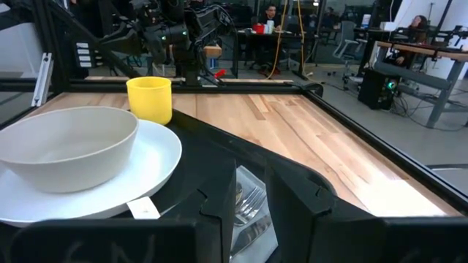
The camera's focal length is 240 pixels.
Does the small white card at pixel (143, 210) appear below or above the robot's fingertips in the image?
below

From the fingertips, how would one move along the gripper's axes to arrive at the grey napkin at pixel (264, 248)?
right: 2.1 cm / down: 14.4 cm / forward: 9.1 cm

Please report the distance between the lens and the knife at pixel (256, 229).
26.7 cm

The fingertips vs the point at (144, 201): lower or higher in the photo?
higher

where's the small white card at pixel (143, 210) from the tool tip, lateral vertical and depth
left: 11.3 cm / down: 12.3 cm / forward: 12.4 cm

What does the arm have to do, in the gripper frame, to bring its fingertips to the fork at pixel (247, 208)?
right: 0.6 cm / down: 14.0 cm / forward: 14.9 cm

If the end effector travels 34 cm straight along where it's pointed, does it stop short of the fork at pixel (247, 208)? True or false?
false

